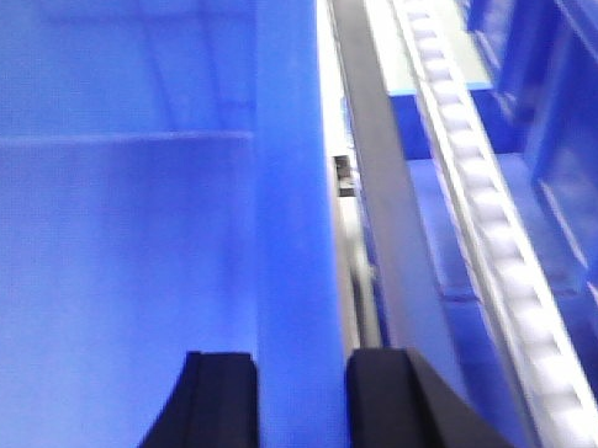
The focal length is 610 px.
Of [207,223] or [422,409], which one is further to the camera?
[207,223]

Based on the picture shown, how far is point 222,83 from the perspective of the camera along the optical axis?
0.271 m

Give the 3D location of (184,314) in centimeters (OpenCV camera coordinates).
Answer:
(-5.1, 4.1, 27.4)

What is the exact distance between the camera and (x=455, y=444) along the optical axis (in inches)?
3.16

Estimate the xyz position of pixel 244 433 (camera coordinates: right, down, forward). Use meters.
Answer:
(-0.008, 0.030, 0.087)

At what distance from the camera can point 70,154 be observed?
11.53 inches

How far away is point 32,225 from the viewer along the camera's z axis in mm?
290

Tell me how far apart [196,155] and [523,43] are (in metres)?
0.338

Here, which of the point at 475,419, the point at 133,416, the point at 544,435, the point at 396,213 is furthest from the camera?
the point at 396,213

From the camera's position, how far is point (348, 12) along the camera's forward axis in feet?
1.957

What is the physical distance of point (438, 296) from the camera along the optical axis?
36.5 cm

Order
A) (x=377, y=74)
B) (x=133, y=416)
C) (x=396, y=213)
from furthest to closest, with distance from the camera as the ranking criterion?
1. (x=377, y=74)
2. (x=396, y=213)
3. (x=133, y=416)

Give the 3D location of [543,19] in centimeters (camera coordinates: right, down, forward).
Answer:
(17.3, -14.6, 43.4)

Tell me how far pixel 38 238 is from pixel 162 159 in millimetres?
69

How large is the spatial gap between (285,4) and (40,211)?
18.3cm

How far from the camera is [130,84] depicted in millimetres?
265

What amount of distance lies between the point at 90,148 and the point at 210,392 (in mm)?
224

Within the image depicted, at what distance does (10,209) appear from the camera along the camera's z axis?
29.2 centimetres

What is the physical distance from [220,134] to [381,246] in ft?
0.518

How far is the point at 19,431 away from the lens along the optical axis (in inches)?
9.80

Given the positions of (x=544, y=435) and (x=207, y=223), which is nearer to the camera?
(x=207, y=223)

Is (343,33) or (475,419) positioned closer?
(475,419)

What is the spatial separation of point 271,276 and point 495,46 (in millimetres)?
560
